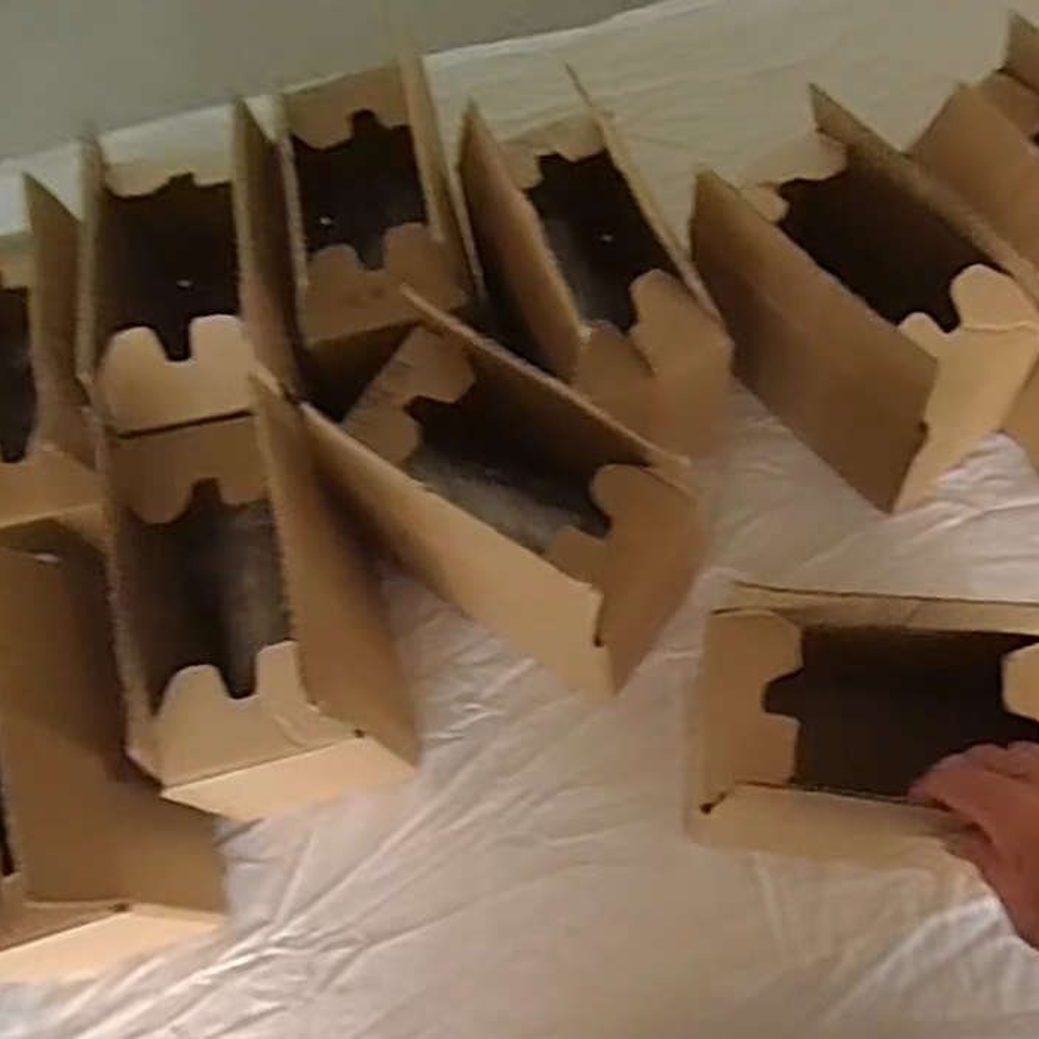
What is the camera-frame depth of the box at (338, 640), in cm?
53.5
